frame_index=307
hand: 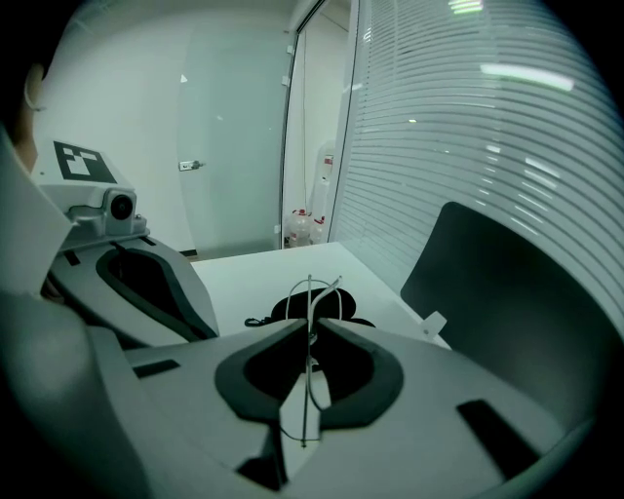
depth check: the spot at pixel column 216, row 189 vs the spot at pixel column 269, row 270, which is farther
spot at pixel column 216, row 189
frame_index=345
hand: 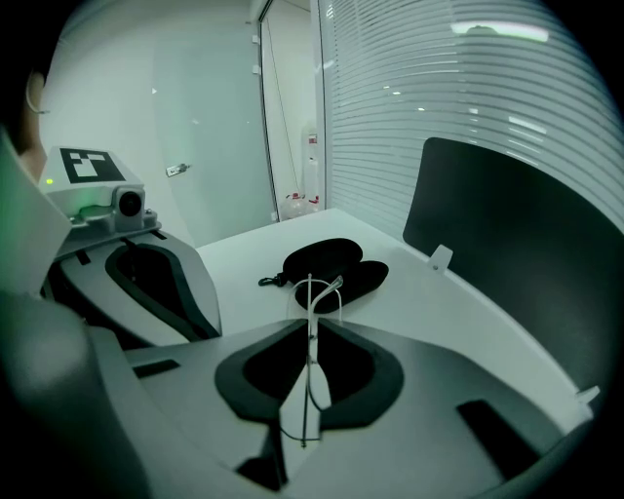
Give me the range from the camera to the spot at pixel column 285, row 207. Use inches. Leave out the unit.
62.6
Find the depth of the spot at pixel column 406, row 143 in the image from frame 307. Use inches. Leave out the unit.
10.1
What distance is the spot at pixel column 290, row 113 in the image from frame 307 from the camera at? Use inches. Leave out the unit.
37.5
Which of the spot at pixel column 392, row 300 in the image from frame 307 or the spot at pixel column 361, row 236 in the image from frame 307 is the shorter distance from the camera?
spot at pixel column 392, row 300 in the image from frame 307
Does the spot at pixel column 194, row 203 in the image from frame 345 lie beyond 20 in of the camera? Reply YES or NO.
YES
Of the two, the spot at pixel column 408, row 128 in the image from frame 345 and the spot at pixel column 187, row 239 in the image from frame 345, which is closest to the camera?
spot at pixel column 408, row 128 in the image from frame 345
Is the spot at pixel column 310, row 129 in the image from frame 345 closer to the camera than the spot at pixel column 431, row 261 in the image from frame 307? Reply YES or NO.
NO
